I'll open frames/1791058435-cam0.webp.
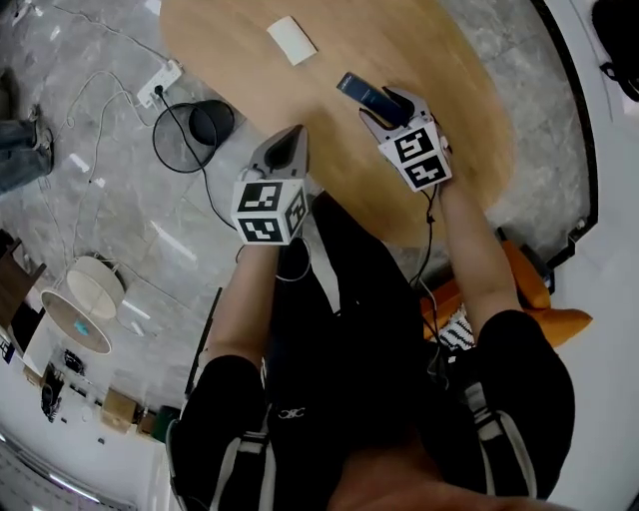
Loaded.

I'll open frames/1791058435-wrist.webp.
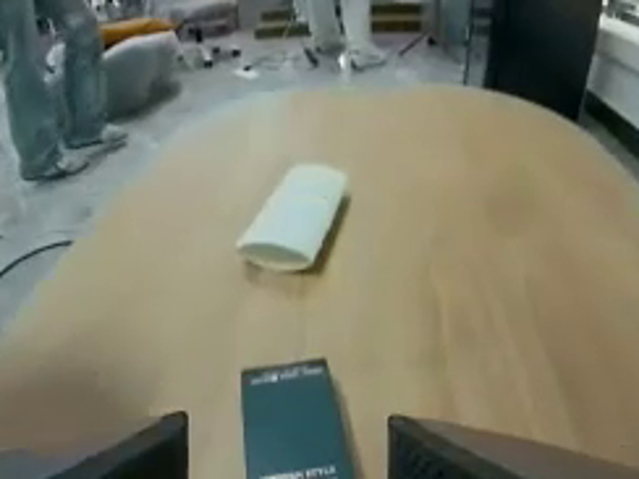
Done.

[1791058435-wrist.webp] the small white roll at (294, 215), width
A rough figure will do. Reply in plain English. The width across the small white roll at (294, 215) works out to 5 cm.
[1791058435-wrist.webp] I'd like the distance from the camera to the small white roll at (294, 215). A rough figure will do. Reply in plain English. Measured from the camera, the small white roll at (294, 215) is 27 cm away.
